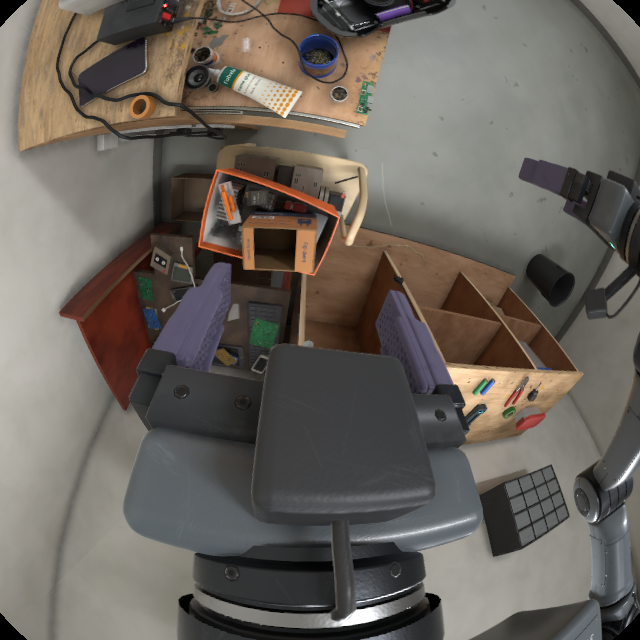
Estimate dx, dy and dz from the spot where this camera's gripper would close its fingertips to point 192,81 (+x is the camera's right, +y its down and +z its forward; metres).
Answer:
(-0.196, -0.366, 0.099)

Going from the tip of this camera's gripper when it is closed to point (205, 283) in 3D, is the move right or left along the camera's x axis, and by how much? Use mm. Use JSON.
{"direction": "left", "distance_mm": 50}

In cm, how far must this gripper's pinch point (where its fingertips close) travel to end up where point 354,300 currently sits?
123.5

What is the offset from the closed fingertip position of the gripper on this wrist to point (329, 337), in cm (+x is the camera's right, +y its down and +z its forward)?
(5.7, 10.7, 121.3)

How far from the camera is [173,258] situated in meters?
0.759

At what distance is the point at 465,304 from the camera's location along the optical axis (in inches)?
46.90

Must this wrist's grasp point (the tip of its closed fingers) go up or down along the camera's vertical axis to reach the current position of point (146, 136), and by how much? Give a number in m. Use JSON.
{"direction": "up", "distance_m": 0.297}

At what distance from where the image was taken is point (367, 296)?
1351 millimetres

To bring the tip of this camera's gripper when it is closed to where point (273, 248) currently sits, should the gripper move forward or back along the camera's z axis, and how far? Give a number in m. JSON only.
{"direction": "forward", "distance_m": 0.407}

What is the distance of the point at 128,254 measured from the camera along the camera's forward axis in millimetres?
781

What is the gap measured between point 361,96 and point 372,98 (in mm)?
18

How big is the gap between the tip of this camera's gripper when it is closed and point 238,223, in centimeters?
45.0

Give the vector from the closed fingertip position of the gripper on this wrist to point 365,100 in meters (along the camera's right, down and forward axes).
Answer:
(0.082, -0.346, 0.162)

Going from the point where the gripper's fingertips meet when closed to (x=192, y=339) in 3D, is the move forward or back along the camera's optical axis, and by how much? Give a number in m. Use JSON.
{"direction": "back", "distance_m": 0.065}

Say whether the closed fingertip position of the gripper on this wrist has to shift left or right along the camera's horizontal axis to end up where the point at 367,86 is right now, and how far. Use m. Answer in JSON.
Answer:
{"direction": "right", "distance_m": 0.084}

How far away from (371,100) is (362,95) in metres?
0.018

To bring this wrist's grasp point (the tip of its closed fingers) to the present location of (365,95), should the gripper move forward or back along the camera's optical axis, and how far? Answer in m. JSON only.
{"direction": "forward", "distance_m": 0.156}

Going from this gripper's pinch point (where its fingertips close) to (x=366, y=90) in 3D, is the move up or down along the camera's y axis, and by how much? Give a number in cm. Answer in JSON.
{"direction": "up", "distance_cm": 35.9}

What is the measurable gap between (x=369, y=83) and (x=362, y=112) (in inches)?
2.25

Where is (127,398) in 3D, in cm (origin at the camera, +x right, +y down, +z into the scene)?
(-75.6, 30.8, 80.1)
